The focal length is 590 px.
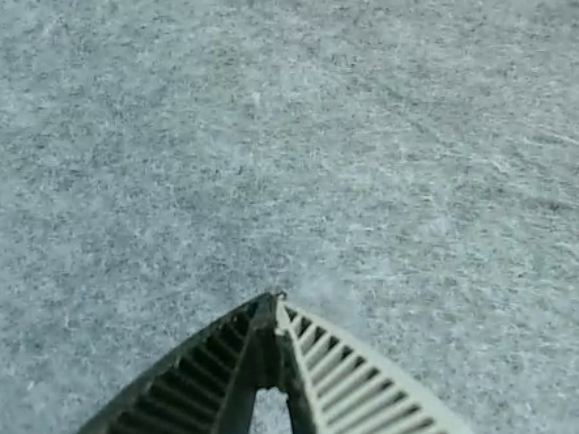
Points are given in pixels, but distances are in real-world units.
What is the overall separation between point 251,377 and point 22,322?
10.4 cm

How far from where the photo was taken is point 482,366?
17.3cm

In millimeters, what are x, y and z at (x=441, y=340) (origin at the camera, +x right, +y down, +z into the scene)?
(46, 37, 177)

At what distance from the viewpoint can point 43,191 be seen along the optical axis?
0.673ft

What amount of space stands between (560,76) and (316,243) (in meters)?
0.11

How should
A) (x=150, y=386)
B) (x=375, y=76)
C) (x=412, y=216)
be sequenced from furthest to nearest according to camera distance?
1. (x=375, y=76)
2. (x=412, y=216)
3. (x=150, y=386)

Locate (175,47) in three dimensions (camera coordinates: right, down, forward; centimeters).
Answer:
(-4.3, -6.5, 22.9)

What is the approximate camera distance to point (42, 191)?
205 mm

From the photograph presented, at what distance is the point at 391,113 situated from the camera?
0.694 ft

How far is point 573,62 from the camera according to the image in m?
0.22

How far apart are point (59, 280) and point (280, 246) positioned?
7.1 centimetres

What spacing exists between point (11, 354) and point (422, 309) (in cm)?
12.6

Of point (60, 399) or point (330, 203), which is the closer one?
point (60, 399)

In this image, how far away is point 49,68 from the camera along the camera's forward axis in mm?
228

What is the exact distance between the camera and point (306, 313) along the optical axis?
12.1cm

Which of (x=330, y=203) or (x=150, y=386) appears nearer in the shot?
(x=150, y=386)

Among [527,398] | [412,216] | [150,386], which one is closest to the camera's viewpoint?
[150,386]

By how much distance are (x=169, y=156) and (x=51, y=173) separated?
0.133ft

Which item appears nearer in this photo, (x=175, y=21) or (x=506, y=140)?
(x=506, y=140)

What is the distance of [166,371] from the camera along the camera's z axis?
10.2 centimetres

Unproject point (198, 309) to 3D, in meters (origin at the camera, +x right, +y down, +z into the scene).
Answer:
(-0.028, 0.029, 0.185)

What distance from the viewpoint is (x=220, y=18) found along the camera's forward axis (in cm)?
23.4

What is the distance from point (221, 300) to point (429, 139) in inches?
3.58
